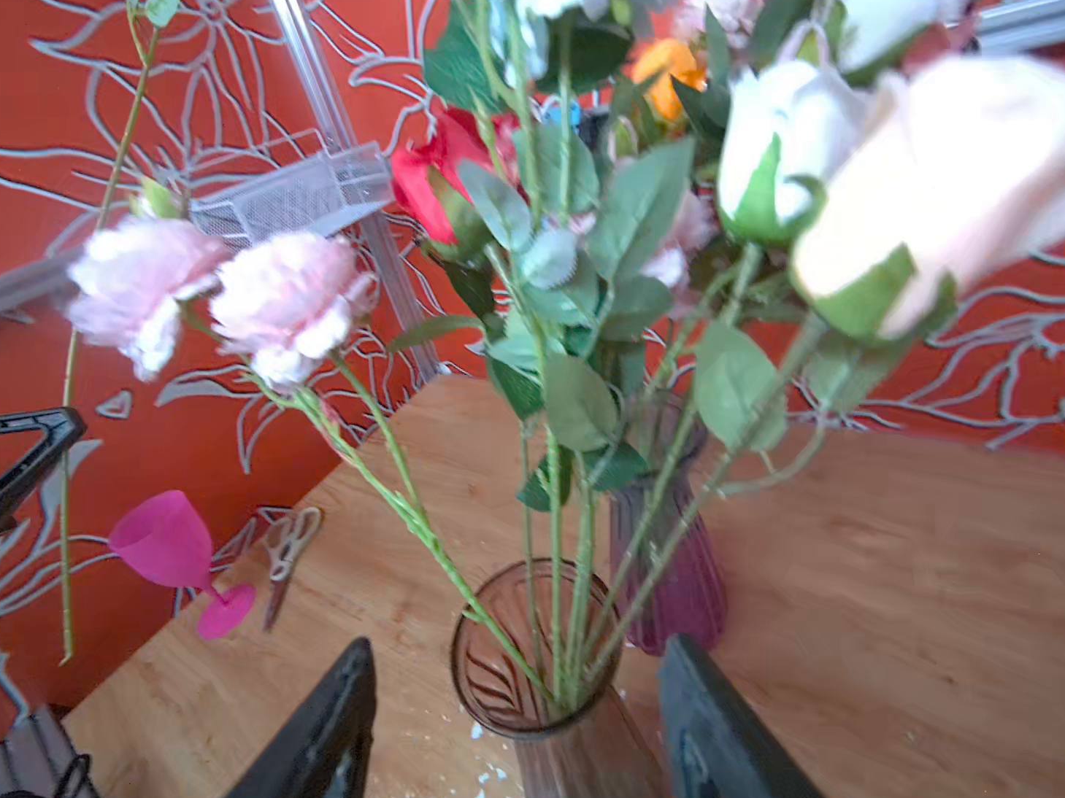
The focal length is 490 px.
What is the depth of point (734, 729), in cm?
6.9
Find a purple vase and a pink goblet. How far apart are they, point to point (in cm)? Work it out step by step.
Purple vase: at (686, 607), depth ~ 42.9 cm
Pink goblet: at (160, 540), depth ~ 54.4 cm
Offset across the image ~ 54.6 cm
Depth offset = 54.4 - 42.9 = 11.5 cm
Straight-line distance = sqrt(offset across the image**2 + depth offset**2) = sqrt(54.6**2 + 11.5**2) = 55.8 cm
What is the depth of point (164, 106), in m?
0.65
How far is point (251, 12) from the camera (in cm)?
72.2
